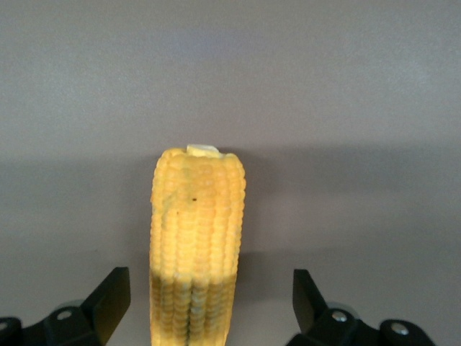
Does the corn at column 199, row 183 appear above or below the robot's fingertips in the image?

Above.

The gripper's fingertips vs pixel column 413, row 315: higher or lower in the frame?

Higher.

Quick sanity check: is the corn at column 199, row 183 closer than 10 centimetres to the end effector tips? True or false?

True.

